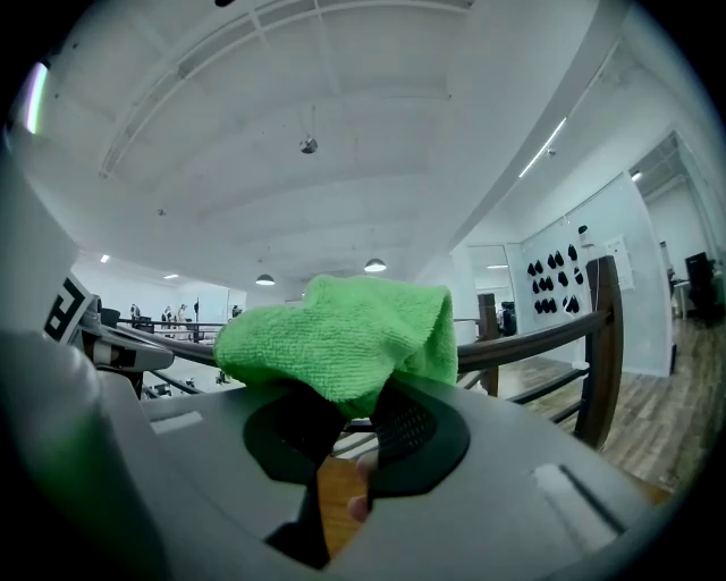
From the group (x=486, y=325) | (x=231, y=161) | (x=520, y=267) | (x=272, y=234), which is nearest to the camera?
(x=486, y=325)

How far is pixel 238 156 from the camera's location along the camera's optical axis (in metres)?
1.99

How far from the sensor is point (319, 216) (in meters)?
3.69

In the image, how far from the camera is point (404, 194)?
126.44 inches

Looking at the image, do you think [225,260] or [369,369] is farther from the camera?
[225,260]

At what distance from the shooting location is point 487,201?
1.40 meters

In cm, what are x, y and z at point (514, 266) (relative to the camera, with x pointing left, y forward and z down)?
(-299.9, 278.8, -36.4)

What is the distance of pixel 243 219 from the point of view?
11.282ft

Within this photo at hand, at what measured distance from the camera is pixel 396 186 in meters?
3.02

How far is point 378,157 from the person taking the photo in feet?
7.91

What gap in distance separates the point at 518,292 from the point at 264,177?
205.77 inches

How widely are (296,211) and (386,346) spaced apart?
13.297 ft

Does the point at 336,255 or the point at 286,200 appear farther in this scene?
the point at 336,255

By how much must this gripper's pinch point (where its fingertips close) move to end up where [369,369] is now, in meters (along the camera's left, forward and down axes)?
(-0.009, -0.037, -0.016)

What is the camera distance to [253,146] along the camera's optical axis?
1910 millimetres

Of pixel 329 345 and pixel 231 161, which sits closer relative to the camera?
pixel 329 345

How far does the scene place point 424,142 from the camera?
6.969 feet

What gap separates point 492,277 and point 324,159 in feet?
12.14

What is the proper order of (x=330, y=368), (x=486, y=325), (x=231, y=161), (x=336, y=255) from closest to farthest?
(x=330, y=368) < (x=486, y=325) < (x=231, y=161) < (x=336, y=255)

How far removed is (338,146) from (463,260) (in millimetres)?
2786

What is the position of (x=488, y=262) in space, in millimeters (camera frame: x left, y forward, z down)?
(-2438, 2945, -425)

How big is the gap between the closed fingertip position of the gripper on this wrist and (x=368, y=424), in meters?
0.51

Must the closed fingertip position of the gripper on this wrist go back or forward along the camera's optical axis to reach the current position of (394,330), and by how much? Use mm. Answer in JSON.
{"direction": "back", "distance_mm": 28}

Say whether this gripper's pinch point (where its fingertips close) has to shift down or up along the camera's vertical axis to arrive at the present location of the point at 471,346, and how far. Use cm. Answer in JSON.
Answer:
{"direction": "down", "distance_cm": 13.2}

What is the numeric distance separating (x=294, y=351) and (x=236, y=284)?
605.9cm

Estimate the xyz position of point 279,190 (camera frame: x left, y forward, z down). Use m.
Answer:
(1.630, 2.868, -1.812)

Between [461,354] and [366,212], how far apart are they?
12.188ft
